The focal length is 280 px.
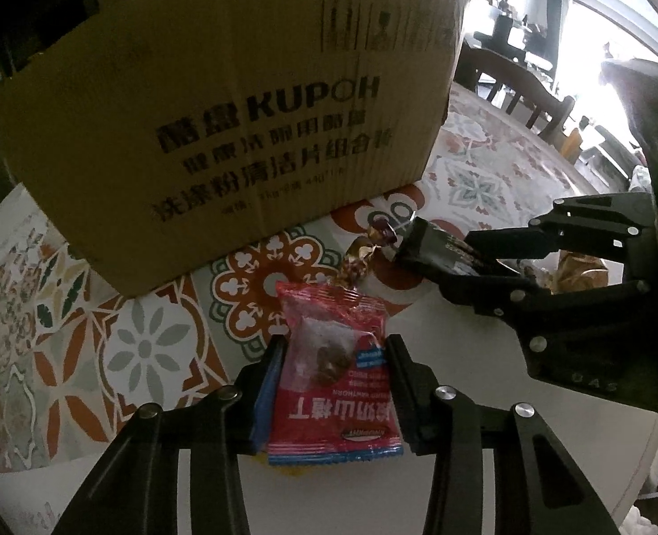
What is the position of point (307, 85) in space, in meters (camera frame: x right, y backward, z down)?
(-0.009, -0.097, -0.076)

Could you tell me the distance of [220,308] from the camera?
5.74 inches

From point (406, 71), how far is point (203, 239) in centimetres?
13.9

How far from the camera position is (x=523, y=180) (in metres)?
0.22

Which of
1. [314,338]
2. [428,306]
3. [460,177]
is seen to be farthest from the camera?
[460,177]

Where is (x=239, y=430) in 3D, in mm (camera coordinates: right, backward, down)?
(-25, -64, 46)

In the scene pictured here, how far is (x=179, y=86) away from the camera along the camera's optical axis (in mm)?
71

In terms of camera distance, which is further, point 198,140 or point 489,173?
point 489,173

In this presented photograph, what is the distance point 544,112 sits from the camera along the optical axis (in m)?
0.35

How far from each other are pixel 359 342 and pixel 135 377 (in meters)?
0.13

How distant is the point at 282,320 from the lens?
143 millimetres

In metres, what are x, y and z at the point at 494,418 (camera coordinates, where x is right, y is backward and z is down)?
(0.051, -0.063, 0.046)

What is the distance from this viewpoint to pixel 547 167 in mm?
245

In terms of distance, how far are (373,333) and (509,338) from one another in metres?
0.09

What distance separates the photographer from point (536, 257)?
0.398 feet

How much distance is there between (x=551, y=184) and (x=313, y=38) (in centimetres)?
29.7

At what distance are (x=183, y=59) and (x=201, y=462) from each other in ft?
0.39

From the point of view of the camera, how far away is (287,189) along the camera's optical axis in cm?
14.2

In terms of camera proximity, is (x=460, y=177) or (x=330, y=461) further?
(x=460, y=177)

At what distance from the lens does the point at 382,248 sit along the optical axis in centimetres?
15.4

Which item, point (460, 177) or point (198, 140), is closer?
point (198, 140)

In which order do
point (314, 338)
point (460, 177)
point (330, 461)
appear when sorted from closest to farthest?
point (330, 461) → point (314, 338) → point (460, 177)
